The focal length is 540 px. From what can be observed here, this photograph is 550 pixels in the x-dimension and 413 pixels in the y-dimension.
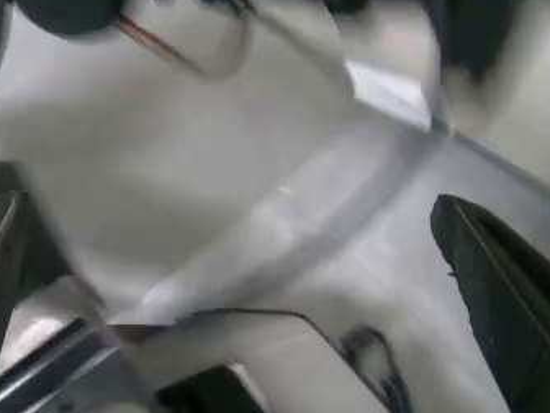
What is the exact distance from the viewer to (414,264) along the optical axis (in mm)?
869

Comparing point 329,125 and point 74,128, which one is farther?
point 329,125

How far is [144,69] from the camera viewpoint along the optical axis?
0.709 metres

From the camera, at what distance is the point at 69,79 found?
2.151ft

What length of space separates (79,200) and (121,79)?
0.195 metres

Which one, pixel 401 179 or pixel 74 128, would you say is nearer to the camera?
pixel 74 128

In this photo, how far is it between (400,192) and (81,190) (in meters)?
0.518

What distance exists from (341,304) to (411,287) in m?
0.107

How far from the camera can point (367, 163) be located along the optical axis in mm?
987

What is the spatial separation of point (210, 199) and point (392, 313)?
34.7cm

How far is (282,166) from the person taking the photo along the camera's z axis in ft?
3.234

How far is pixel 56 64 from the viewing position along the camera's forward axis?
2.082ft

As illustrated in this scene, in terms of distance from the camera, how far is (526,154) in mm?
757

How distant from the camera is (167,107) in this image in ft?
2.514

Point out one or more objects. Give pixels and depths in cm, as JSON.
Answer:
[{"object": "pale floor", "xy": [215, 141], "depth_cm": 85.9}]

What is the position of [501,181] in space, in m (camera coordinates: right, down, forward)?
(0.308, -0.034, 0.798)

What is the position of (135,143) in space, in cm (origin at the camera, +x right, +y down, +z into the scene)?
(-20.4, -9.2, 77.0)

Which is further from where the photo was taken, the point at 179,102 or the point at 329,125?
the point at 329,125
